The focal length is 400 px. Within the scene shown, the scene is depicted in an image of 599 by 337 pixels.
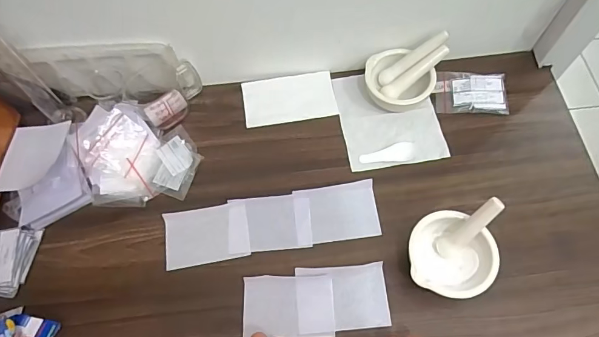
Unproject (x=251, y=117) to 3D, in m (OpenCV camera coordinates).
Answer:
(-0.073, -0.077, 0.611)

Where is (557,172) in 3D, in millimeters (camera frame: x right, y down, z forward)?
(352, 5, 549)

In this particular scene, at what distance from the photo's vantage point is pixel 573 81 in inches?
61.49

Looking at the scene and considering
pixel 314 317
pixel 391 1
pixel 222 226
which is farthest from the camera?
pixel 391 1

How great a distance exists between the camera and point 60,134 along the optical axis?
574mm

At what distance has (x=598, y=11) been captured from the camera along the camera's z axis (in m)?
0.530

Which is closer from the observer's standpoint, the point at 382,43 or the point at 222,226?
the point at 222,226

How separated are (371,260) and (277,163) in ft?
0.627

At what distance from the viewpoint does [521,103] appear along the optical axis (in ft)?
1.966

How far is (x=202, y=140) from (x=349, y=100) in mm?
229

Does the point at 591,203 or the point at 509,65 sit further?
the point at 509,65

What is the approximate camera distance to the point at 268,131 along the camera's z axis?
60.6 centimetres

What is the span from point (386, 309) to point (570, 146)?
347mm

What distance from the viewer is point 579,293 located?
482 millimetres

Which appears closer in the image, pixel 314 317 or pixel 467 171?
pixel 314 317

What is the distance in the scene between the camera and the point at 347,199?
0.548 metres

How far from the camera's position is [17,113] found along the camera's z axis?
0.596 m

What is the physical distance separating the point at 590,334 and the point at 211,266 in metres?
0.455

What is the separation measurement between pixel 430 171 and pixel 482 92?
155 millimetres

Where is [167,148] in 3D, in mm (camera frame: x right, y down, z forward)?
(-192, -29, 584)

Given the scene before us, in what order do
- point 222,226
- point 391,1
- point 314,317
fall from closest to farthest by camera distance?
point 314,317 < point 222,226 < point 391,1

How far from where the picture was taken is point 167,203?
1.825ft

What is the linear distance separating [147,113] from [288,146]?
211mm
